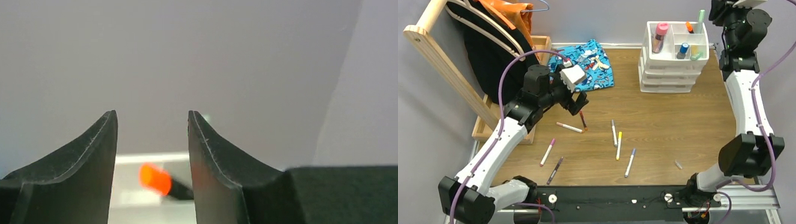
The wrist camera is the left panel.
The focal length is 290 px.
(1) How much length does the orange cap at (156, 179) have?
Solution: 40mm
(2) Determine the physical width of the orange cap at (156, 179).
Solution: 20mm
